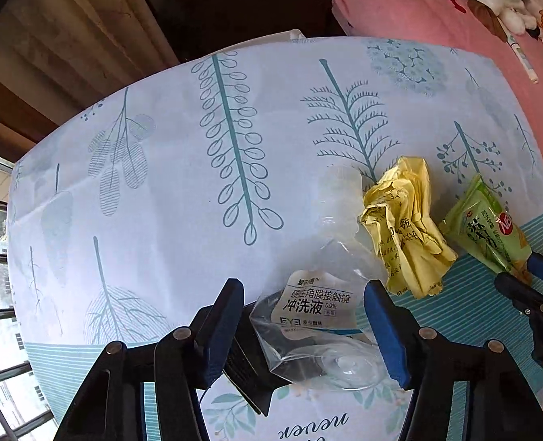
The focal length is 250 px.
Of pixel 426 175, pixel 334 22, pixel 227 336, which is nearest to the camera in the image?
pixel 227 336

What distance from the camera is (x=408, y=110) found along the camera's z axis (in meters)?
0.165

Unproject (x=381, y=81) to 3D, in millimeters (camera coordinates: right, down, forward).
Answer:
(90, -119, 171)

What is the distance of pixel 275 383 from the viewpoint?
0.126 meters

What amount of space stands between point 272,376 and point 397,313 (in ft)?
0.278

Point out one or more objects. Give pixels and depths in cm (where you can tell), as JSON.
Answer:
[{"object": "crumpled yellow wrapper", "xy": [408, 230], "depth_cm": 11.2}, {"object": "crushed clear plastic bottle", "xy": [320, 303]}, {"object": "black wrapper", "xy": [248, 375], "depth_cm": 11.5}]

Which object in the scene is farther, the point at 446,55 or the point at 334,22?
the point at 334,22

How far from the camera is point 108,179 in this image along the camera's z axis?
0.174 metres

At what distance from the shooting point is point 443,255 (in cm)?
10.5

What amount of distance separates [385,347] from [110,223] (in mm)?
200

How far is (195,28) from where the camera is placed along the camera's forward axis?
619mm

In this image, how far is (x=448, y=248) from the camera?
0.103 m

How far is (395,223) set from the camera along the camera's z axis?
115 mm

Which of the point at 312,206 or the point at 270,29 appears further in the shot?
the point at 270,29

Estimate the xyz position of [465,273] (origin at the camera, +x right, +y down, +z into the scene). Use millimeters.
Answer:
(147, 41, 144)

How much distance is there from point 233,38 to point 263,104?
2.507ft

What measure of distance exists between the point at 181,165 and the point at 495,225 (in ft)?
0.767

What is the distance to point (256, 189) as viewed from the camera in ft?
0.536
